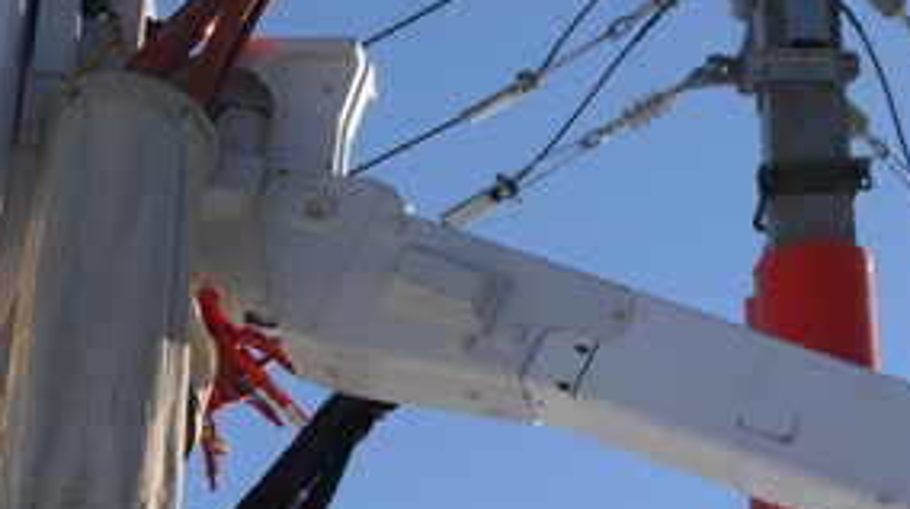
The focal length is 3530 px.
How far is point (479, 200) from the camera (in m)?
9.44
